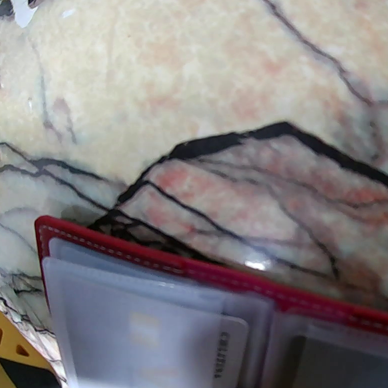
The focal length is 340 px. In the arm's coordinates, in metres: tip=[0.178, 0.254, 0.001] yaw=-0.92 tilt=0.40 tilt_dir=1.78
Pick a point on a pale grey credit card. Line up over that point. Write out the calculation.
Pale grey credit card: pixel (166, 353)
Going straight down, the gripper lands at: (245, 379)
Offset right in the picture ~ -0.020 m
Offset up in the picture ~ 0.012 m
Picture right, in the arm's axes = (cos(yaw), sin(yaw)) = (cos(-0.92), sin(-0.92)) = (0.606, -0.796)
Picture up, in the arm's axes = (-sin(yaw), cos(yaw)) = (0.796, 0.606)
Move = offset right * picture right + offset up * picture up = -0.020 * (0.606, -0.796) + 0.012 * (0.796, 0.606) = (-0.003, 0.023) m
Target = tip + move = (0.178, 0.254) + (-0.003, 0.023) = (0.175, 0.277) m
Length of the move = sqrt((-0.003)**2 + 0.023**2) = 0.023 m
Lined up already (within 0.02 m)? 0.023 >= 0.02, so no
